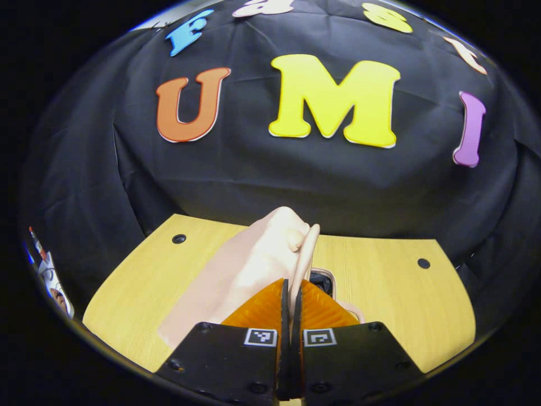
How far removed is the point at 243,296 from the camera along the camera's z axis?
127 millimetres

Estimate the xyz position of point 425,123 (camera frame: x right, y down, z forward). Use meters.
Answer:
(0.407, -0.255, 0.304)

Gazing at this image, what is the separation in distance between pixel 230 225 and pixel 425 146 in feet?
2.313

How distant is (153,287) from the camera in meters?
0.373

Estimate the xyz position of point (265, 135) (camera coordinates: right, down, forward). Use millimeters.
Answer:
(-19, -206, 458)

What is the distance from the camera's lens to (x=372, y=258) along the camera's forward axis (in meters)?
0.467

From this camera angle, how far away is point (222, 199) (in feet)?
1.909

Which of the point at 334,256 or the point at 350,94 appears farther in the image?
the point at 334,256

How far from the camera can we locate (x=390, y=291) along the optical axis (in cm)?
34.5

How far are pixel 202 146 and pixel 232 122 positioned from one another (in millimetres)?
131

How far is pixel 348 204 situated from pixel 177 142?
597 mm

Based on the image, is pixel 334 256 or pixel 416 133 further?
pixel 334 256

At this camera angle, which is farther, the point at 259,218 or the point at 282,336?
the point at 259,218

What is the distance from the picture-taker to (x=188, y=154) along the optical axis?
0.536 m

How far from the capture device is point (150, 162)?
586 mm

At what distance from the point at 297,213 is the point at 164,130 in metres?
0.572

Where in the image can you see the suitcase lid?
(240, 270)

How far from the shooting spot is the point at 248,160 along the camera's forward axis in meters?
0.500
